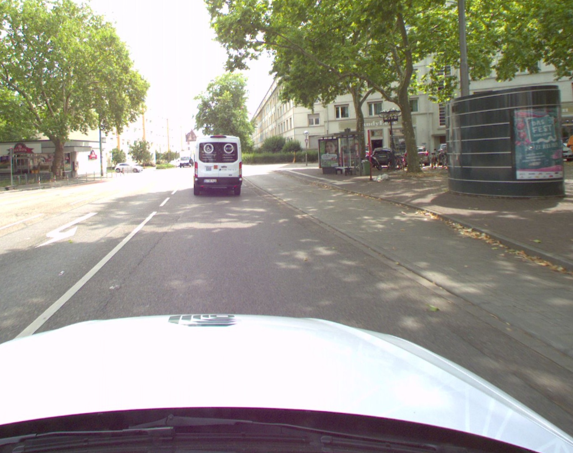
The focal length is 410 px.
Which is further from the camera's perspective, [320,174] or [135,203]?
[320,174]

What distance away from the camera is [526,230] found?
8.08 m

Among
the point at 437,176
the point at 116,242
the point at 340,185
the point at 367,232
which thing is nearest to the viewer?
the point at 116,242

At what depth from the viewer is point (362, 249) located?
7373 millimetres

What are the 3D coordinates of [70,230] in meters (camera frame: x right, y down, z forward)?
(-4.90, 0.14, 8.57)

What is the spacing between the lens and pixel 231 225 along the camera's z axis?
31.2 ft

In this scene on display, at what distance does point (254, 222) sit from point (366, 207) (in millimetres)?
3733

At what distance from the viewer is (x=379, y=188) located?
16.9 meters

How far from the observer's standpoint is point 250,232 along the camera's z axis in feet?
28.2

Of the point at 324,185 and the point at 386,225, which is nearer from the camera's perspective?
the point at 386,225

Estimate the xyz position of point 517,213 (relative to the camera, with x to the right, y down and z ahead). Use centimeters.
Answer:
(457, -36, 968)

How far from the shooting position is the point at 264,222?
10.1 m

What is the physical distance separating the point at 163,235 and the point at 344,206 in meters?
6.13

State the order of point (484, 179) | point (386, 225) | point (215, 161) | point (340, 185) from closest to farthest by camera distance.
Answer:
point (386, 225) → point (484, 179) → point (215, 161) → point (340, 185)

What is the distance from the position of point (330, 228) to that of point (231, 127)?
64165mm

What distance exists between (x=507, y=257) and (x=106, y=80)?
3250cm

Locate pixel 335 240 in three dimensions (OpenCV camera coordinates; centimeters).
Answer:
(82, 23, 800)

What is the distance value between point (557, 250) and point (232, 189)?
12.0m

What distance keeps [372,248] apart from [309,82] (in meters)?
21.2

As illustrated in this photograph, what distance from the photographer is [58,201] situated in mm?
15045

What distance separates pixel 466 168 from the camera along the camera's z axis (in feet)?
41.3

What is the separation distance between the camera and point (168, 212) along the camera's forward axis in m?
11.5

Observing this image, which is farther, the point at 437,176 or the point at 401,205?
the point at 437,176
